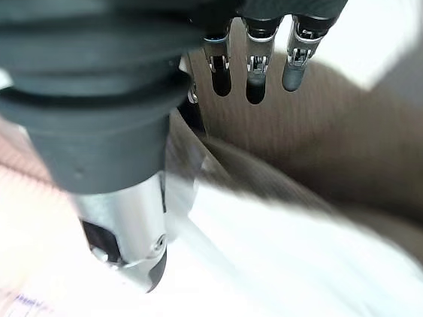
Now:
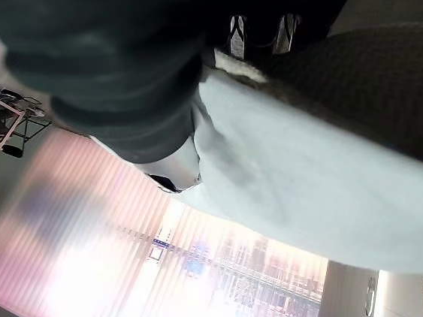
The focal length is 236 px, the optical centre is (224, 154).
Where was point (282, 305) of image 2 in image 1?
out of view
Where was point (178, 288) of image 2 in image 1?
out of view
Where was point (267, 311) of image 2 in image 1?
out of view
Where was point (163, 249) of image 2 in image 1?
[32, 310]
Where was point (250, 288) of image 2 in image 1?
out of view
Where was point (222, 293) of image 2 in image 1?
out of view
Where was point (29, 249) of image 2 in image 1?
out of view
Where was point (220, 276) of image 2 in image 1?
out of view
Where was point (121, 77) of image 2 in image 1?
moved
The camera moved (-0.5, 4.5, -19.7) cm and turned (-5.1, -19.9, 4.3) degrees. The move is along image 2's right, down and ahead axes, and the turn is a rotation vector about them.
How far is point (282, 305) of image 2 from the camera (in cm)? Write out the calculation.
In image 1: out of view, so can't triangulate
Depth by eye ≈ 157.0 cm
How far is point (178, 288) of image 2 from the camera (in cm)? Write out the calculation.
In image 1: out of view, so can't triangulate
Depth by eye ≈ 163.5 cm
